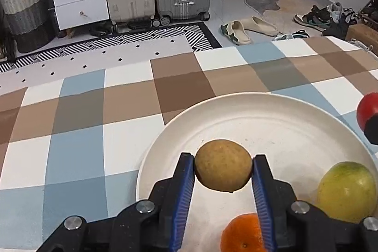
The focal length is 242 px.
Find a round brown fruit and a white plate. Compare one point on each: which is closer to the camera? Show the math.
Round brown fruit: pixel (224, 169), depth: about 10.9 cm
White plate: pixel (269, 128), depth: about 23.8 cm
Depths: 10.9 < 23.8
Closer to the camera: round brown fruit
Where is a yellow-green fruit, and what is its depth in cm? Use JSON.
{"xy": [347, 192], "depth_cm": 13.9}
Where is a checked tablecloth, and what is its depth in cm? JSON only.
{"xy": [72, 128], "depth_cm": 22.7}
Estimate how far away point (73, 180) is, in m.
0.180
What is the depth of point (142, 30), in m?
1.403
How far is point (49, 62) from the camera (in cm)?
112.2
